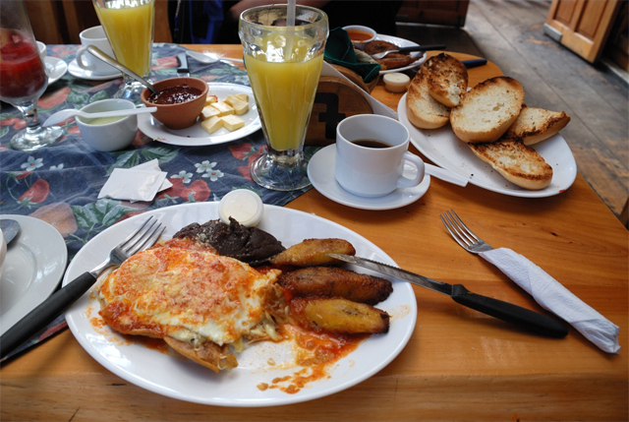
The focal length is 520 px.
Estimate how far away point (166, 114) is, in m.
0.648
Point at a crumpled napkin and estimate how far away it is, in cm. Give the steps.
Position in the image: (556, 298)
Opposite edges: (491, 250), (619, 345)
Span in the image = √((619 − 491)² + (345 − 250)²) = 159 px
Real span ≈ 13.4 cm
Distance from the camera = focal length × real span ÷ span in the image = 520 × 13.4 ÷ 159 = 43.8 cm
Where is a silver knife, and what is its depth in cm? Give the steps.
Position in the image: (469, 299)
Opposite edges: (327, 254), (567, 332)
Span in the image = √((567 − 327)² + (332 − 254)²) = 252 px
Real span ≈ 20.6 cm
Distance from the camera = focal length × real span ÷ span in the image = 520 × 20.6 ÷ 252 = 42.5 cm
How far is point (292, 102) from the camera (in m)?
0.564
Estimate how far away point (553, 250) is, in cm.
52.1
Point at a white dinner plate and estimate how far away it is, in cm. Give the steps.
Position in the image: (253, 355)
Opposite edges: (67, 320), (412, 329)
Span in the image = √((412 − 67)² + (329 − 320)²) = 345 px
Real span ≈ 26.1 cm
Distance from the camera = focal length × real span ÷ span in the image = 520 × 26.1 ÷ 345 = 39.3 cm
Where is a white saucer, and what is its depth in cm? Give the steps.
Position in the image: (349, 200)
Opposite edges: (308, 171), (418, 199)
Span in the image = √((418 − 308)² + (199 − 171)²) = 114 px
Real span ≈ 12.3 cm
Distance from the camera = focal length × real span ÷ span in the image = 520 × 12.3 ÷ 114 = 56.1 cm
